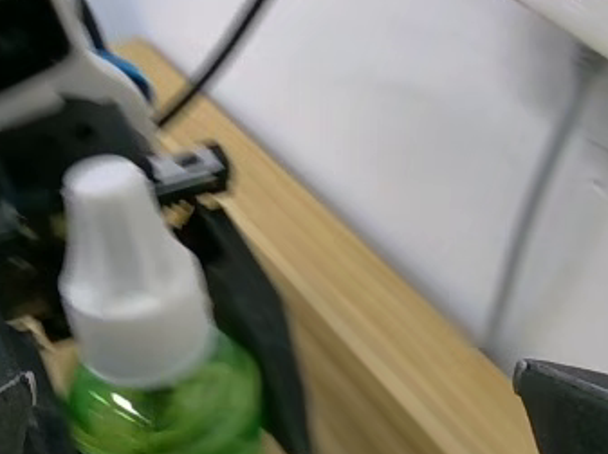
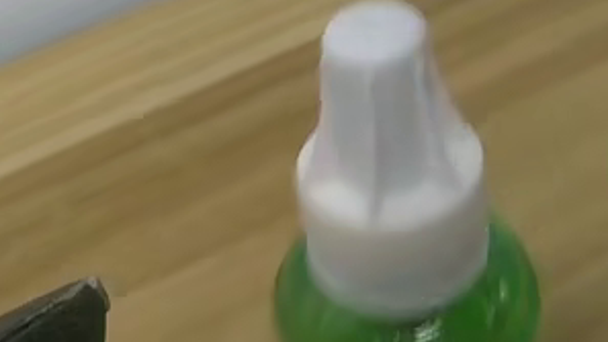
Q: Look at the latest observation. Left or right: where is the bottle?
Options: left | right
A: right
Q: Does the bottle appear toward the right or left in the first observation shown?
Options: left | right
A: left
